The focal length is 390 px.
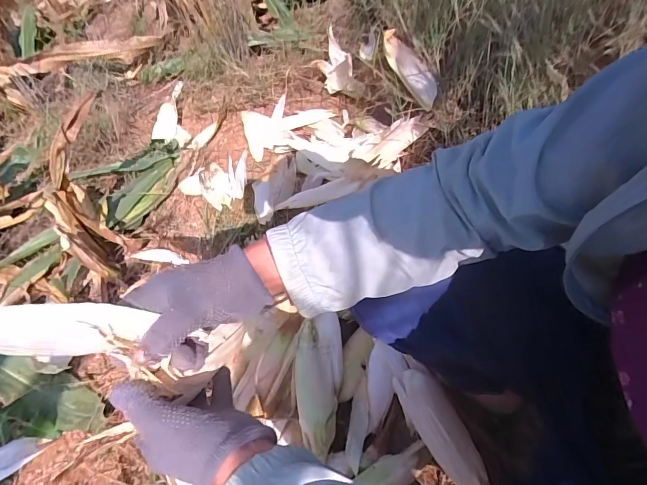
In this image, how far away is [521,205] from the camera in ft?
0.904

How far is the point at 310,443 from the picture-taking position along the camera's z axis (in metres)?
0.647

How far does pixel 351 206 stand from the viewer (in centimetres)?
33.1

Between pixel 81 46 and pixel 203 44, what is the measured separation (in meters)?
0.375

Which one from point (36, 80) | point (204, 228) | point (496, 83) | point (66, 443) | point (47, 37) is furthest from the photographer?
point (47, 37)

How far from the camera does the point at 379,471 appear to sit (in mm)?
621

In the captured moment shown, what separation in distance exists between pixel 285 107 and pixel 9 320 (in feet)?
3.794

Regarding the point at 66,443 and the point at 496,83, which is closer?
the point at 66,443

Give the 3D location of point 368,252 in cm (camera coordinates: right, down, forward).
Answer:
(3.8, 0.9, 32.2)

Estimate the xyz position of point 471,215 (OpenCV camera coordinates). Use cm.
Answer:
(12.0, -2.2, 31.6)

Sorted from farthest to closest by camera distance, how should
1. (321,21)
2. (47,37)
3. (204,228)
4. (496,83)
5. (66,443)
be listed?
(47,37) → (321,21) → (204,228) → (496,83) → (66,443)

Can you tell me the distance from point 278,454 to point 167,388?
11.7cm

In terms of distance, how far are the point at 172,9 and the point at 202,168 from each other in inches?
29.52

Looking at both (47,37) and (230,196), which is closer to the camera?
(230,196)

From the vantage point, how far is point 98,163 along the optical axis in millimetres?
1191

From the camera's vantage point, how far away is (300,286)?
0.327 m

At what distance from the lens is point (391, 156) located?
102.6 cm

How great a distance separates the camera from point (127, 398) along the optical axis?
29.4 centimetres

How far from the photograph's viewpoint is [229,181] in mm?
1031

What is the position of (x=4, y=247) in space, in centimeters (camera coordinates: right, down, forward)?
(-88.4, 1.5, 107.6)

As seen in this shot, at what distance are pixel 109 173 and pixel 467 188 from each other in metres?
1.110

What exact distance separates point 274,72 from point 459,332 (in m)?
1.095

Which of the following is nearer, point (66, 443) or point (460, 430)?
point (460, 430)
